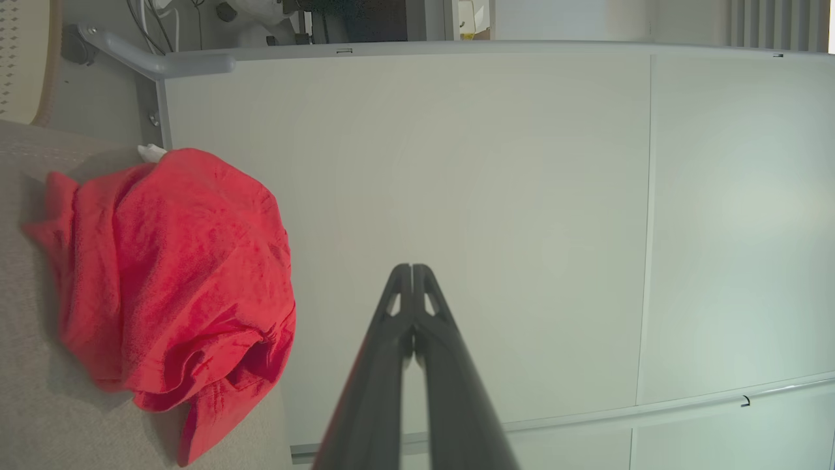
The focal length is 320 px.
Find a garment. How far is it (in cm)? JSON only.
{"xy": [176, 281], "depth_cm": 19.6}
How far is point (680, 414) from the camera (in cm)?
88.0
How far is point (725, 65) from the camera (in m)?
0.71
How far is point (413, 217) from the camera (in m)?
0.75
